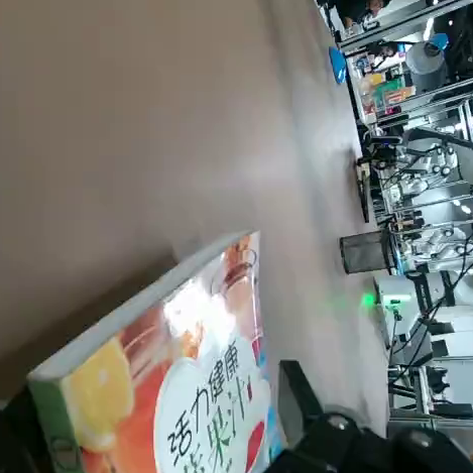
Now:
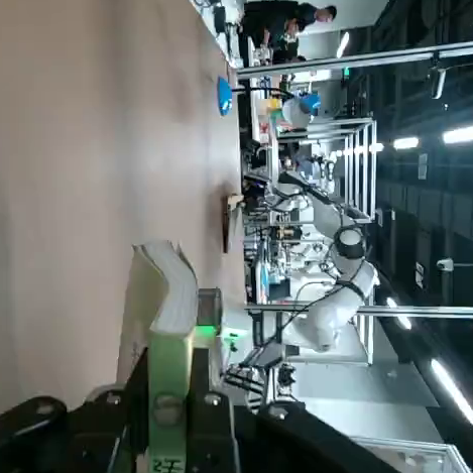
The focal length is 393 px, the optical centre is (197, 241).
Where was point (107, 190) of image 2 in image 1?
[286, 119]
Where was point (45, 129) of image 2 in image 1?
[245, 48]
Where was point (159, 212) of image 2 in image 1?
[320, 156]
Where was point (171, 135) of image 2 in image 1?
[312, 88]
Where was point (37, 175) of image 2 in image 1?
[248, 85]
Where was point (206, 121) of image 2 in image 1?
[329, 86]
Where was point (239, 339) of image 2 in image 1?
[403, 305]
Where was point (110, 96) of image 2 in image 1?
[272, 35]
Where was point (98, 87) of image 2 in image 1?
[264, 24]
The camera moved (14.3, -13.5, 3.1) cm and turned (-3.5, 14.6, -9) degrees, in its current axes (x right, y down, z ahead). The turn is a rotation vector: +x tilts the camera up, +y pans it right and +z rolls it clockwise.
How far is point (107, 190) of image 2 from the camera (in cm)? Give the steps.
Match in image 1: (286, 119)
Lens distortion: small
Without the rotation = (286, 119) rotated by (3.5, -14.6, 9) degrees = (205, 104)
Shift in x = 205 - 107 = 98 px
Pixels from centre = 205 - 197 = 8 px
Depth = (focal length × move right - pixels from centre × move ahead) / shift = (393 × 14.3 - 8 × 3.1) / 98 = (5619.9 - 24.8) / 98 = 5595.1 / 98 = 57.1 cm
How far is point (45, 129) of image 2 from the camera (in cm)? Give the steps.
Match in image 1: (245, 48)
Lens distortion: small
Without the rotation = (245, 48) rotated by (3.5, -14.6, 9) degrees = (177, 21)
Shift in x = 177 - 45 = 132 px
Pixels from centre = 177 - 197 = -20 px
Depth = (focal length × move right - pixels from centre × move ahead) / shift = (393 × 14.3 - (-20) × 3.1) / 132 = (5619.9 - (-62)) / 132 = 5681.9 / 132 = 43.0 cm
